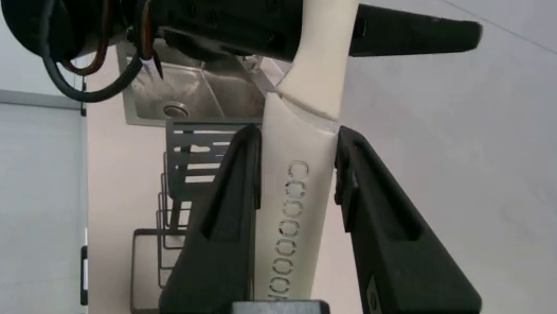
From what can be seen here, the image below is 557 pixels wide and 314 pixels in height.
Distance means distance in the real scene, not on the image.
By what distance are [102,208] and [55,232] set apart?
36.13 inches

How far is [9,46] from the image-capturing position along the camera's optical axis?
1.381 metres

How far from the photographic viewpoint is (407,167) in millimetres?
739

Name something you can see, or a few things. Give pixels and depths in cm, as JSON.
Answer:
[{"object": "steel sink", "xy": [192, 93], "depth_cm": 100.8}]

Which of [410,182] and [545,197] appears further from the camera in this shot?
[410,182]

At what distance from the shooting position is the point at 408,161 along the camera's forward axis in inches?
29.03

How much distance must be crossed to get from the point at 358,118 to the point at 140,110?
52.3 cm

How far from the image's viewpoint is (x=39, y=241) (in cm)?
113.1

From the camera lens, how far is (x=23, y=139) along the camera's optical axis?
1443 mm

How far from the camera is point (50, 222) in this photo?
119.2 cm

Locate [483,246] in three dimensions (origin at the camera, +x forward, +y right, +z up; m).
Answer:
(0.603, 0.356, -0.155)

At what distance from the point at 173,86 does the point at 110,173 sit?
1.867ft

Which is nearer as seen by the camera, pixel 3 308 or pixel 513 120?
pixel 513 120

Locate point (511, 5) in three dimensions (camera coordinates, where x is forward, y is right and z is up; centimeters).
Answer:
(55.1, 37.9, 24.5)

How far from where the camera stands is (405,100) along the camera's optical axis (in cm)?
74.7

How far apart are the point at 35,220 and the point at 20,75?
70.3 cm

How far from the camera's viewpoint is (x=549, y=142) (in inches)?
20.16

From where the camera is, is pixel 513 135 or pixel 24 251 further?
pixel 24 251
